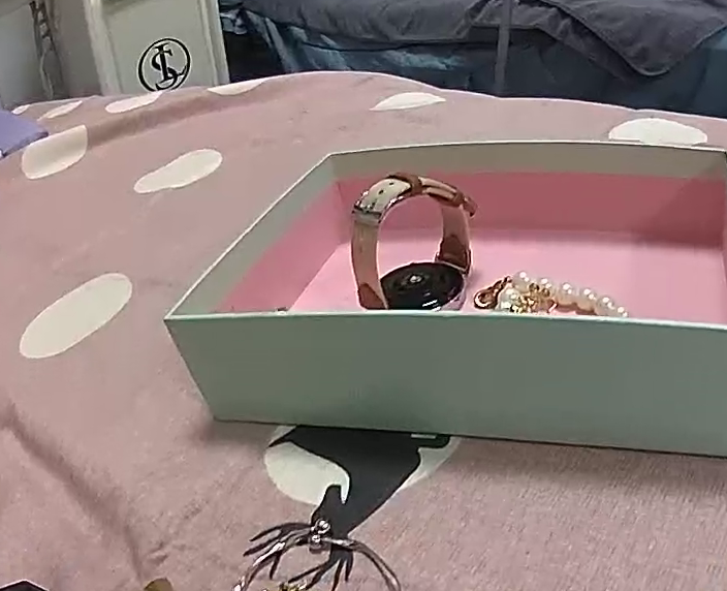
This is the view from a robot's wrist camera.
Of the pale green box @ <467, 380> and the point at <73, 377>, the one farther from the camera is the point at <73, 377>.
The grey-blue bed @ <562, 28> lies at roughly 82 cm from the camera.
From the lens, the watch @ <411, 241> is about 32 cm away.
